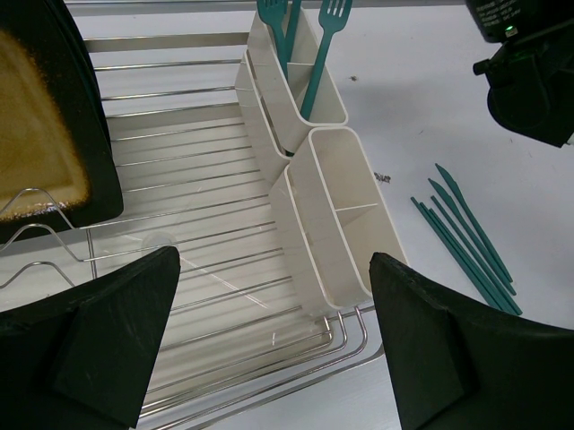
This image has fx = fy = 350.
Nearer to camera: point (152, 40), or point (447, 293)? -> point (447, 293)
What's the distance from my viewpoint to point (99, 391)? Use centimetres. Roughly is fine. Number only. -> 9
farther from camera: point (560, 326) or point (409, 348)? -> point (560, 326)
What's farther from the viewpoint: point (114, 301) or point (96, 158)? -> point (96, 158)
How far apart, point to point, are point (152, 40) and point (447, 293)? Use centimetres. Roughly is fine. Number only. -> 31
